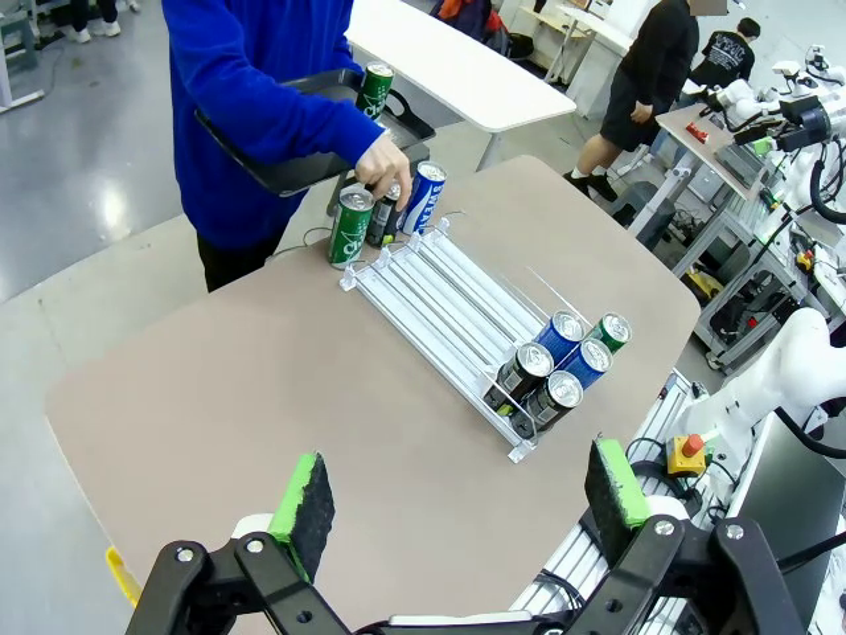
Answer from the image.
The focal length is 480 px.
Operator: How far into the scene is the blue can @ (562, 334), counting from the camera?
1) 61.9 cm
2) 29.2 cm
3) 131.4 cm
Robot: 1)
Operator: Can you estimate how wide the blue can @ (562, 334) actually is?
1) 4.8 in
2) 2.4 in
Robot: 2)
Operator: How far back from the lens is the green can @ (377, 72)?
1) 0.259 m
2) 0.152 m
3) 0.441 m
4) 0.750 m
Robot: 4)
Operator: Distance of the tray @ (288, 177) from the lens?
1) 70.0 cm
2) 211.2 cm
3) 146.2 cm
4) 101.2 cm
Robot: 1)
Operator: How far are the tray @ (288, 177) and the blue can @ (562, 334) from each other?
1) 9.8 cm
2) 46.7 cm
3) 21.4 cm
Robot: 2)
